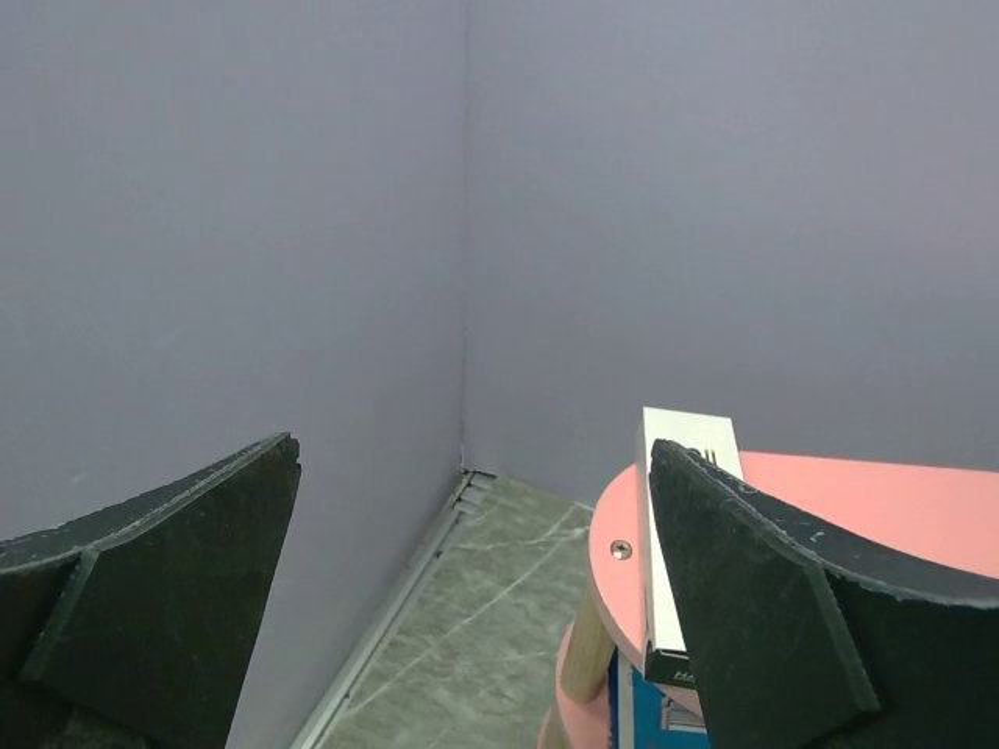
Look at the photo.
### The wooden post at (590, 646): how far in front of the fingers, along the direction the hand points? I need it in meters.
0.040

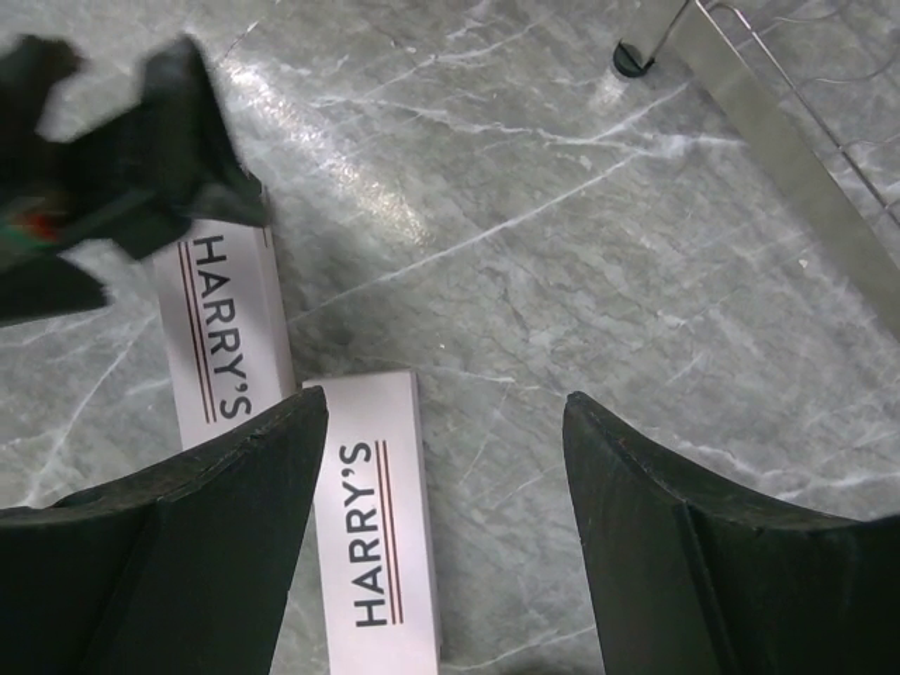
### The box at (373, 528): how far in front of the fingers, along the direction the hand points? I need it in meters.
0.025

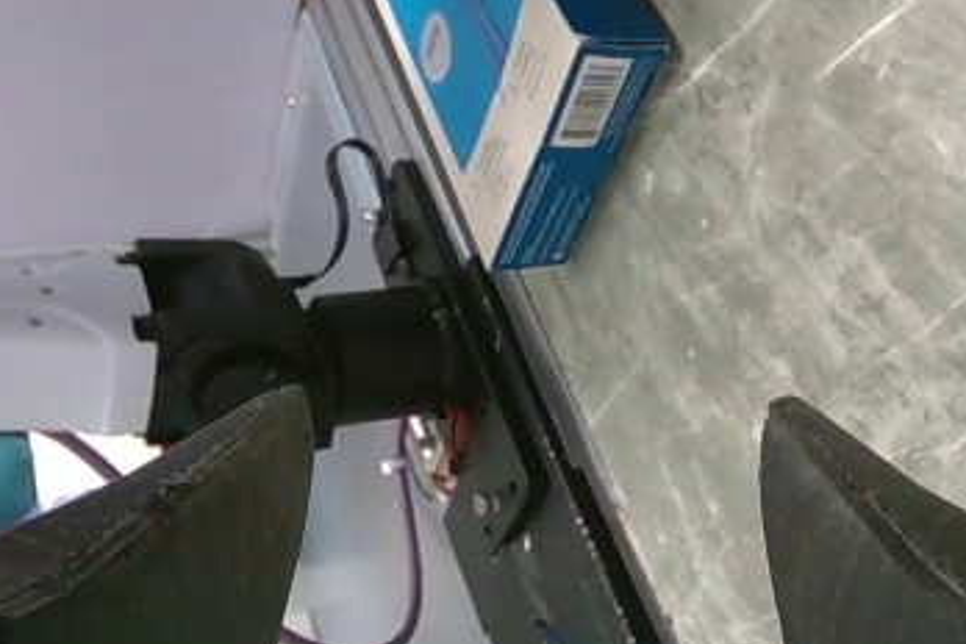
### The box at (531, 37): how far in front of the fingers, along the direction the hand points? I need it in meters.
0.215

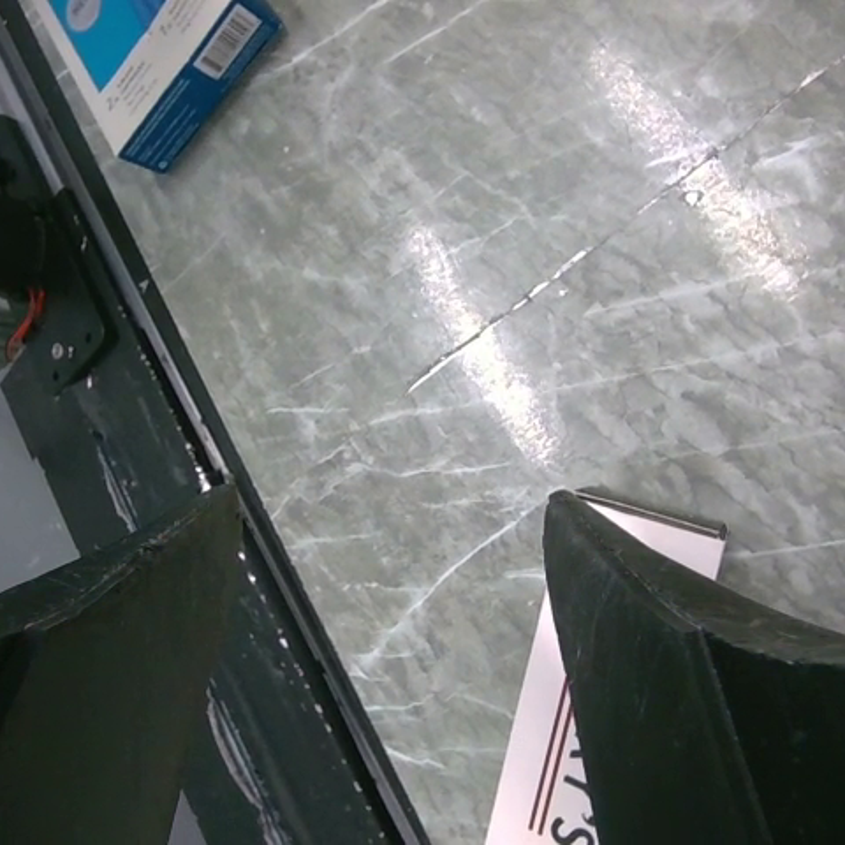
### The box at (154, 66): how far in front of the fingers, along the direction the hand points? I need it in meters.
0.296

